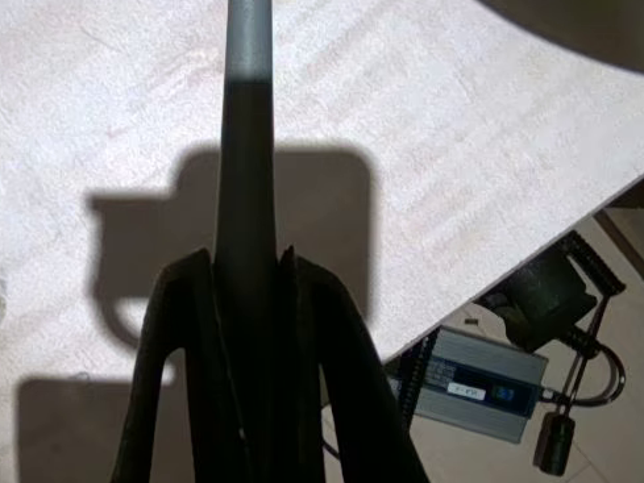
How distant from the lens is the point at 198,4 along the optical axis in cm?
20.4

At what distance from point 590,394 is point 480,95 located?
873 millimetres

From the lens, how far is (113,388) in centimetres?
20.7

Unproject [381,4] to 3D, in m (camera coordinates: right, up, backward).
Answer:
(0.013, 0.055, -0.210)

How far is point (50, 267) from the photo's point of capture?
0.662 ft

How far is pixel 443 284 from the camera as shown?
216 millimetres

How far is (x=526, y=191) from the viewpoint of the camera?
218mm

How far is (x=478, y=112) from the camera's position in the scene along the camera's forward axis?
215 millimetres

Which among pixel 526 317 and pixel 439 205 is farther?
pixel 526 317

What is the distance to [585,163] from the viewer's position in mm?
220

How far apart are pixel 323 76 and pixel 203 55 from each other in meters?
0.029

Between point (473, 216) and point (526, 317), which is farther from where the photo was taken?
point (526, 317)

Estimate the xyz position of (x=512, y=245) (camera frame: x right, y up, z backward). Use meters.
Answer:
(0.045, -0.001, -0.218)

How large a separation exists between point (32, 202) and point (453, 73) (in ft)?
0.345

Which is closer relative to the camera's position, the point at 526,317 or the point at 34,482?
the point at 34,482

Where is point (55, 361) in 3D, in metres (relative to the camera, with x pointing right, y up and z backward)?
(-0.066, -0.029, -0.203)

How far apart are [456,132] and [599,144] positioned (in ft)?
0.113

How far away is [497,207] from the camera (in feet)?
0.712

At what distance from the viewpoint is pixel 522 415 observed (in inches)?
38.69

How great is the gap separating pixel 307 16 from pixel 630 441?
3.090 feet

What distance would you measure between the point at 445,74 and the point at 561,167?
0.036 meters
